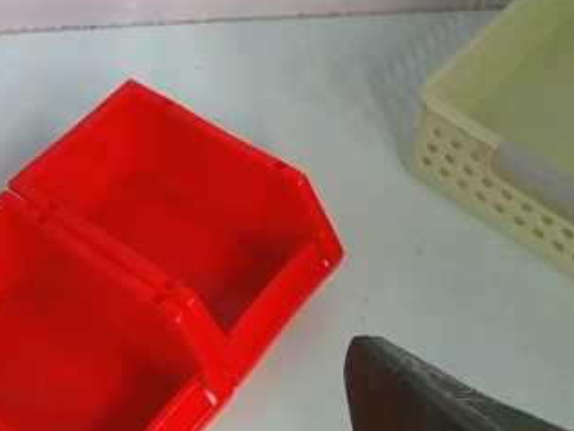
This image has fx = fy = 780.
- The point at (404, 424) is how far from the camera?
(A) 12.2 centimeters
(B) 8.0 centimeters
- (A) 12.2 centimeters
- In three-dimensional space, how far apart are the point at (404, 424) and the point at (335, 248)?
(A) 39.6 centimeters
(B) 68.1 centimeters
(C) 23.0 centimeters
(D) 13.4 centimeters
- (A) 39.6 centimeters
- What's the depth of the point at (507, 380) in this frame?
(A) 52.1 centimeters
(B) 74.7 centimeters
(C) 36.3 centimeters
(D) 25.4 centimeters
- (A) 52.1 centimeters
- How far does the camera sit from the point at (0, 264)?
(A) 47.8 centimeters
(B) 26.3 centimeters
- (A) 47.8 centimeters
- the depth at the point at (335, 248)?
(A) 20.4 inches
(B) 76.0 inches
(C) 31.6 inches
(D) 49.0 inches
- (A) 20.4 inches
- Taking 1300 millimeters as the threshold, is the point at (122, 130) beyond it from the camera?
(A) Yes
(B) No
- (B) No
